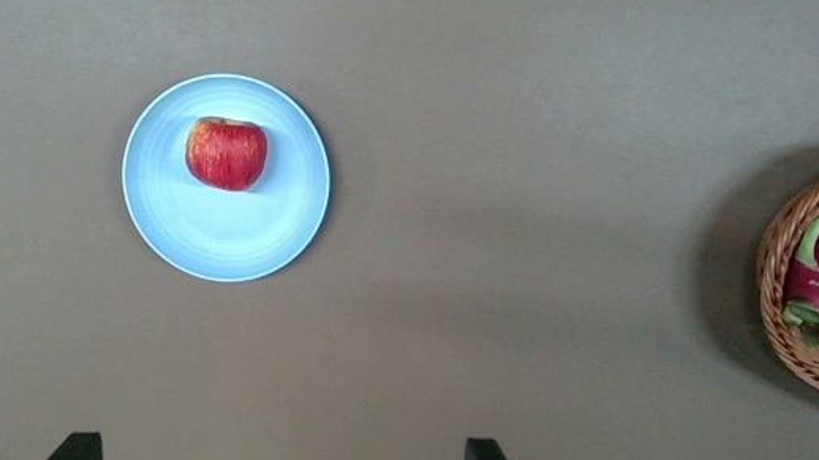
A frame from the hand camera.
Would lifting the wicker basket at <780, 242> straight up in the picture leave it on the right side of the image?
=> yes
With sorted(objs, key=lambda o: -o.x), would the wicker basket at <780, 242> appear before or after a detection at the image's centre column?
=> before
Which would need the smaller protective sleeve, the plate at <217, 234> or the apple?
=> the apple
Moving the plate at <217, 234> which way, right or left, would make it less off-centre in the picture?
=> right
